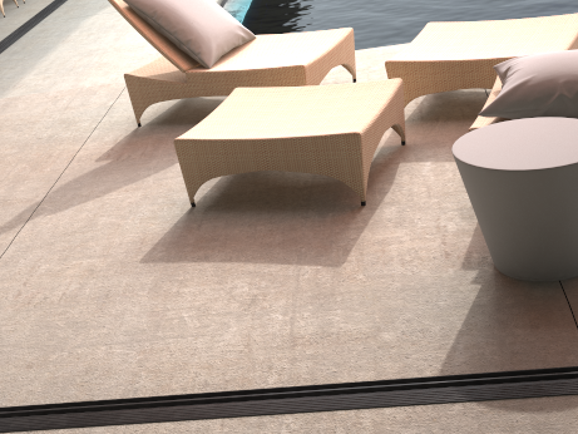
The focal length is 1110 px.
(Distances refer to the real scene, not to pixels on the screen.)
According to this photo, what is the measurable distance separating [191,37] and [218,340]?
244 centimetres

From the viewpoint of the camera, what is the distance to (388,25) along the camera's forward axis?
27.4 ft

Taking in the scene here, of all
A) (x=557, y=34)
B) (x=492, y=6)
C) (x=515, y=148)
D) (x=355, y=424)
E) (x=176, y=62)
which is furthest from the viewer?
(x=492, y=6)

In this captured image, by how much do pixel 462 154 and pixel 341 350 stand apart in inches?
28.1

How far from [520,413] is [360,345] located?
579 millimetres

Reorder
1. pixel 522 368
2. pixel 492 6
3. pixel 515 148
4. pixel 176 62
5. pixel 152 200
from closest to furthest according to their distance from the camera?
pixel 522 368, pixel 515 148, pixel 152 200, pixel 176 62, pixel 492 6

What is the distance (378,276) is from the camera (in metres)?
3.71

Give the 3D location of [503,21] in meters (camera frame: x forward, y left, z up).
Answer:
(5.46, -1.04, 0.95)

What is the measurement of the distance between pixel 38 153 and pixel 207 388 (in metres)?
2.69

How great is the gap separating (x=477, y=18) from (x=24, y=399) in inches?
224

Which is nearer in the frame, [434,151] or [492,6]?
[434,151]

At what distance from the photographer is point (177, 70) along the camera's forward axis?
5741 millimetres

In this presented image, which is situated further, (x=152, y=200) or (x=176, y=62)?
(x=176, y=62)

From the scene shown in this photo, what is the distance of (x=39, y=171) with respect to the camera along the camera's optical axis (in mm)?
5279

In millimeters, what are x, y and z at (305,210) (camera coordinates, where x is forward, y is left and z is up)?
(4327, -60, 30)

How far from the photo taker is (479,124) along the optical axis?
4052mm

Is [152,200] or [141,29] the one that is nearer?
[152,200]

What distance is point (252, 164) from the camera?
4.36m

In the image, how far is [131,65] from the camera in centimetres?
842

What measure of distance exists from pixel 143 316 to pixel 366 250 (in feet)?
2.64

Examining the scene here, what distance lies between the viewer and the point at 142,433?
9.80ft

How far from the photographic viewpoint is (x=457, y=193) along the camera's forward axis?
14.0 ft

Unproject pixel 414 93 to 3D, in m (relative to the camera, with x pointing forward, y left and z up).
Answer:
(5.06, -0.56, 0.56)
